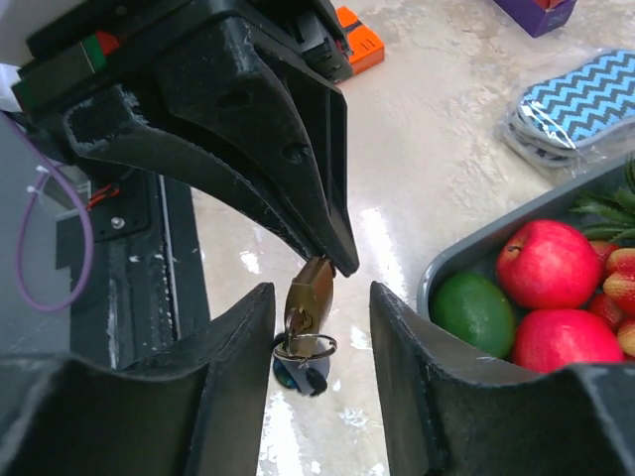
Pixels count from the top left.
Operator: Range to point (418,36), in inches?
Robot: Approx. 20.7 in.
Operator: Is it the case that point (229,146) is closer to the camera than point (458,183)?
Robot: Yes.
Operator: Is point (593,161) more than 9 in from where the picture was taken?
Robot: Yes.
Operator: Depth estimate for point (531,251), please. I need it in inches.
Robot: Approx. 12.4 in.
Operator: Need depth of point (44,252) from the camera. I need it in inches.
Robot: Approx. 17.9 in.
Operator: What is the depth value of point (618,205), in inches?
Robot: Approx. 13.2 in.
